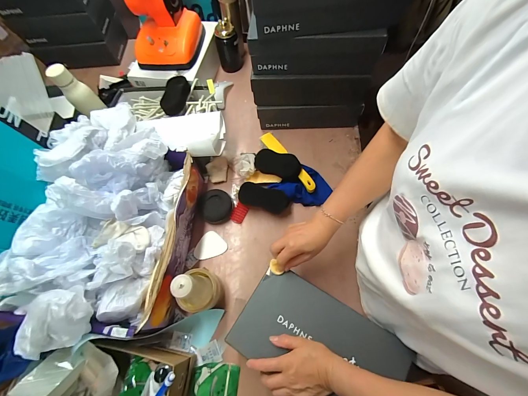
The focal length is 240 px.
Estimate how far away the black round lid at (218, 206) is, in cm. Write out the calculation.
Edges: (216, 188), (216, 224)
True size ≈ 9.6 cm
Apparent size = 224 - 188 = 36 px
Distance from the camera = focal length × true size / apparent size = 240 × 9.6 / 36 = 64.0 cm
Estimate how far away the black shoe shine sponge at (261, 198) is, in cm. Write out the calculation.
Edges: (238, 190), (289, 206)
True size ≈ 13.9 cm
Apparent size = √((289 - 238)² + (206 - 190)²) = 53 px
Distance from the camera = focal length × true size / apparent size = 240 × 13.9 / 53 = 62.9 cm
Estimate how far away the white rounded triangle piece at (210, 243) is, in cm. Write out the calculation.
Edges: (197, 259), (220, 236)
True size ≈ 8.5 cm
Apparent size = √((220 - 197)² + (259 - 236)²) = 33 px
Distance from the camera = focal length × true size / apparent size = 240 × 8.5 / 33 = 61.8 cm
